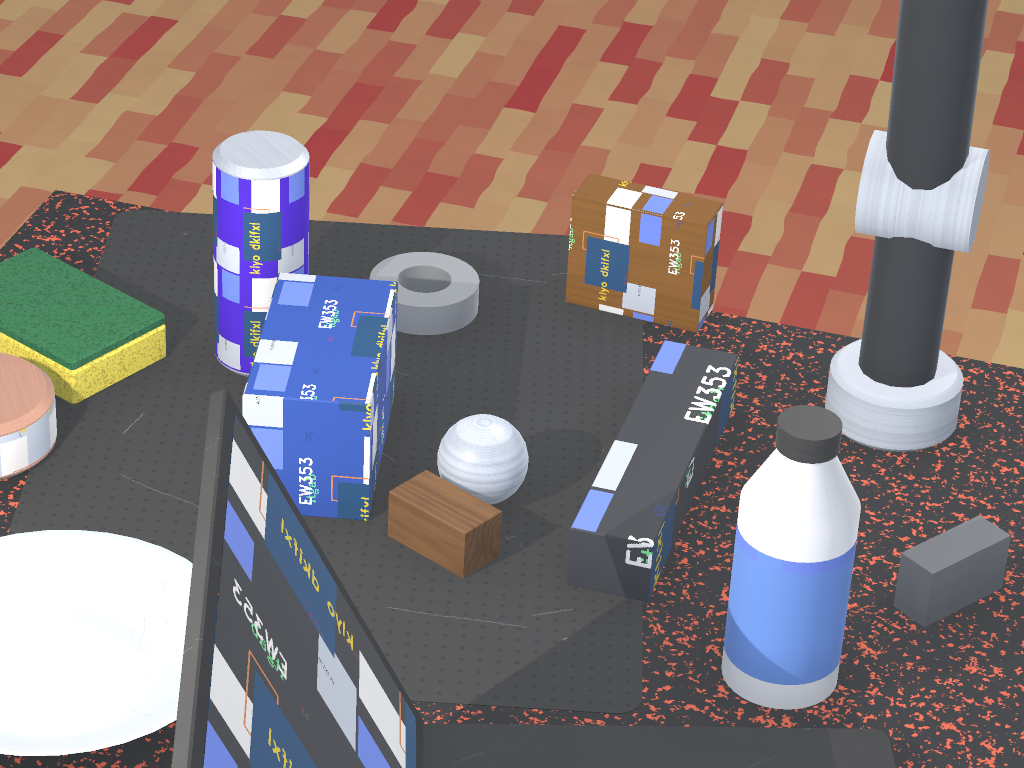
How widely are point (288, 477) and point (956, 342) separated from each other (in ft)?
5.92

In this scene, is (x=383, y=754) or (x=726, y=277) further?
(x=726, y=277)

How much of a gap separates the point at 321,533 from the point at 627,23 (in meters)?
2.46

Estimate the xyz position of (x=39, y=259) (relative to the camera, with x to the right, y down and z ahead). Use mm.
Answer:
(-275, -72, 1606)

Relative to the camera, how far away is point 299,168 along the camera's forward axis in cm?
150.0

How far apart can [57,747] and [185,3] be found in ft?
8.67

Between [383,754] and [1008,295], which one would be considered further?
[1008,295]

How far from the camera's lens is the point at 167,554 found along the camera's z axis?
1.37 meters

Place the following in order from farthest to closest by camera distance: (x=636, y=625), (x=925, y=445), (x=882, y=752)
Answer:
(x=925, y=445), (x=636, y=625), (x=882, y=752)

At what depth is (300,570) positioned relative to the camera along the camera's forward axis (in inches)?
47.05

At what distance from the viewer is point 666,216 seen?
62.71 inches

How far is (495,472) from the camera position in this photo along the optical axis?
1.44 metres

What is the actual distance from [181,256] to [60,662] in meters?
0.40

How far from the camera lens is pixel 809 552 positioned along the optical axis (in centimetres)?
128.3

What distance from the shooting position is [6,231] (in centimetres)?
324.6

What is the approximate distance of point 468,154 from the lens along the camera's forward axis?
3.46 m

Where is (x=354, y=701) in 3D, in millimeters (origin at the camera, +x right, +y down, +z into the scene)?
(-69, 138, 1200)
